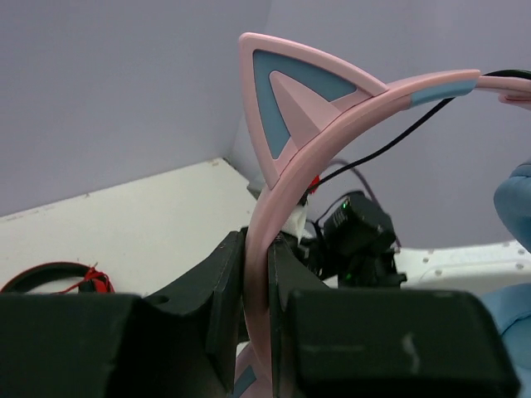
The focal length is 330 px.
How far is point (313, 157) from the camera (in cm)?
11.1
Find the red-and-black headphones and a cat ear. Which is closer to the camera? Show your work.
Red-and-black headphones: pixel (94, 282), depth ≈ 54.2 cm
Cat ear: pixel (297, 87), depth ≈ 10.9 cm
Depths: 10.9 < 54.2
Closer to the camera: cat ear
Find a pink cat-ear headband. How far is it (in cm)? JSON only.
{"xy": [309, 101], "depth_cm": 10.9}
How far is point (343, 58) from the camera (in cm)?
77.5
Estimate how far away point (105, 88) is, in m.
0.668
